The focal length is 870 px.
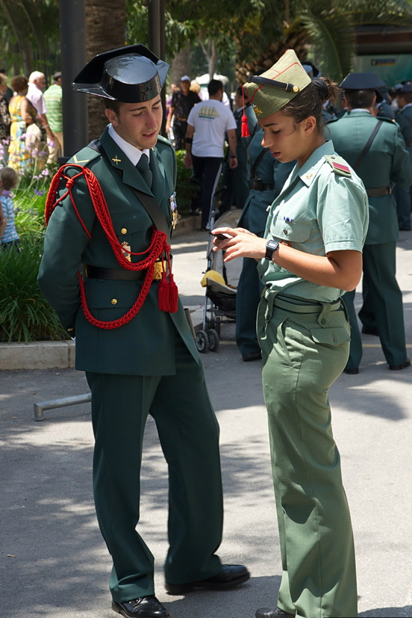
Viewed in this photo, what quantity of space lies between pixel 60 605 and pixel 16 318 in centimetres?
378

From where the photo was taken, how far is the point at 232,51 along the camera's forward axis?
2363 cm

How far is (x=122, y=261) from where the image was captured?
10.4 ft

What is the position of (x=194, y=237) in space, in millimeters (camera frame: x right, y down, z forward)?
(-175, -1086, 13249)

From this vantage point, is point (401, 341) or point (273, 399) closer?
point (273, 399)

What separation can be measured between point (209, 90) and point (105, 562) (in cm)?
1073

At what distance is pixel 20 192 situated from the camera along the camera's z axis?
10.3 m

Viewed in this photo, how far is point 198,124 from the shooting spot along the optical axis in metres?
13.3

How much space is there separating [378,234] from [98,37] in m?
5.91

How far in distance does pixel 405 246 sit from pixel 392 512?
28.4 feet

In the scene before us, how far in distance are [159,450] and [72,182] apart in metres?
2.46

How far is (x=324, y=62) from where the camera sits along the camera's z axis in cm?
1830

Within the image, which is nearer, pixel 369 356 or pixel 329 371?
pixel 329 371

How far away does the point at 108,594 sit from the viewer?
3.54m

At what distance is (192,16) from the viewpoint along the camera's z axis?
15720 mm

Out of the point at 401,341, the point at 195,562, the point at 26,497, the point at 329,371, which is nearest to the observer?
the point at 329,371

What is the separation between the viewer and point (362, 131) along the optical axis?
6.56 meters

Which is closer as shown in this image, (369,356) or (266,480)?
(266,480)

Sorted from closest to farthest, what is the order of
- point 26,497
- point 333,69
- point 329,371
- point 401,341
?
point 329,371, point 26,497, point 401,341, point 333,69

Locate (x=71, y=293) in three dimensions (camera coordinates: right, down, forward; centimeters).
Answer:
(-50, -6, 323)

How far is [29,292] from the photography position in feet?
23.4

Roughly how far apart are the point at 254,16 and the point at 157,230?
13.4 m

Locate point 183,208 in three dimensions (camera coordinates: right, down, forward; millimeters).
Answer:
(-354, -1621, 14053)
